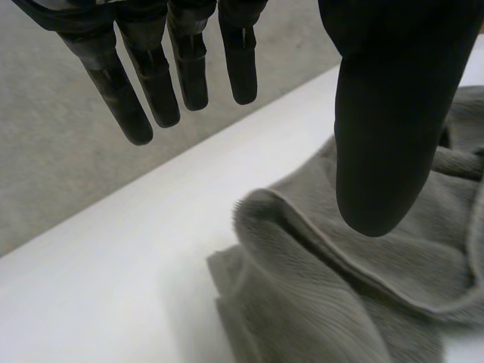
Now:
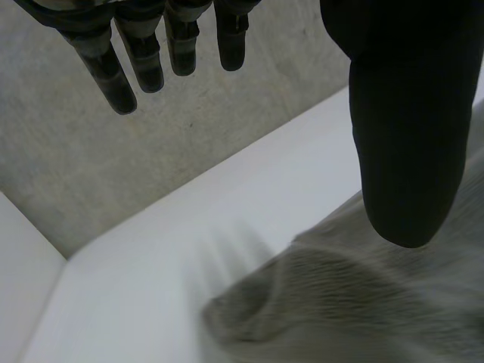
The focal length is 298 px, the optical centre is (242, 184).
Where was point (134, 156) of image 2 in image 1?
[42, 181]
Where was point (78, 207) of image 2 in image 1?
out of view
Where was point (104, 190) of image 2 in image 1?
[11, 212]
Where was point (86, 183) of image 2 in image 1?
out of view
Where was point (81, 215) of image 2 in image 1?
out of view
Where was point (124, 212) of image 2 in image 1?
[32, 231]
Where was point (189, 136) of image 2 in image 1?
[96, 163]
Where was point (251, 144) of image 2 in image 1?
[154, 169]
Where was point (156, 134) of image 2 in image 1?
[63, 161]
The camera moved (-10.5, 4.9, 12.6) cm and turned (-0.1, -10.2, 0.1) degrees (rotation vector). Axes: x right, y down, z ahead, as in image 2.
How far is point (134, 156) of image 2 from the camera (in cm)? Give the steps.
Same point in image 1: (42, 181)
Lens distortion: small
Corrected for the turn = (42, 181) rotated by (0.1, 10.2, -0.1) degrees = (111, 181)
Disparity in y = 181 − 156 = 25 px
Pixels from centre = 181 − 184 = -3 px
Depth = (focal length × move down − pixels from centre × move ahead) / disparity = (298 × 4.9 − (-3) × 12.6) / 25 = (1460.2 − (-37.8)) / 25 = 1498 / 25 = 59.9 cm
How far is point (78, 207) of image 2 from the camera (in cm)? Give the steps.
Same point in image 1: out of view, so can't triangulate
Depth by eye ≈ 58.5 cm
